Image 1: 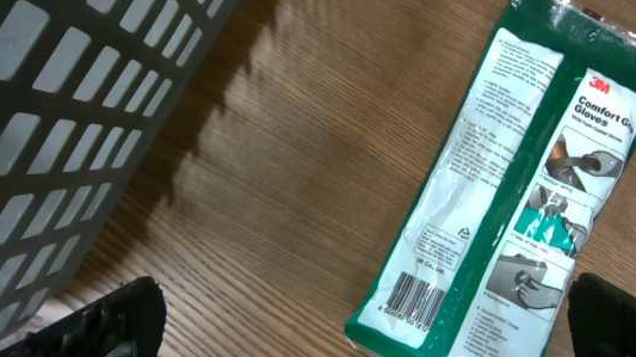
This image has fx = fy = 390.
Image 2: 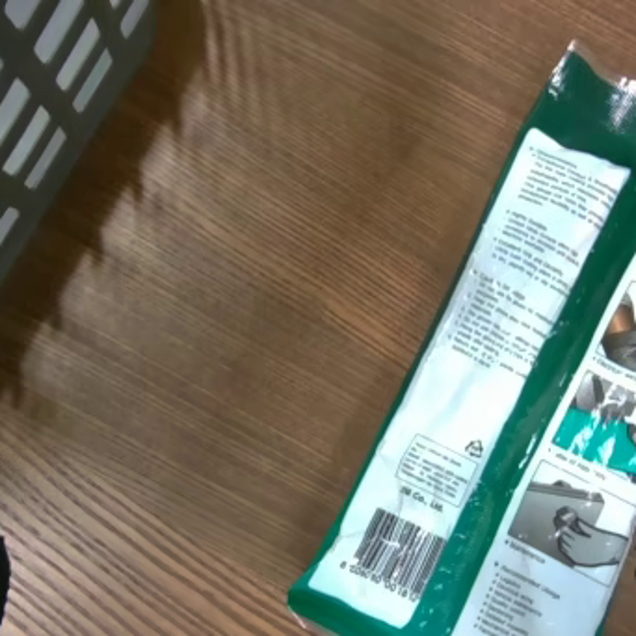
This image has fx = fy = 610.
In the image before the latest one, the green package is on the right.
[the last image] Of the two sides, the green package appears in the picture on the right.
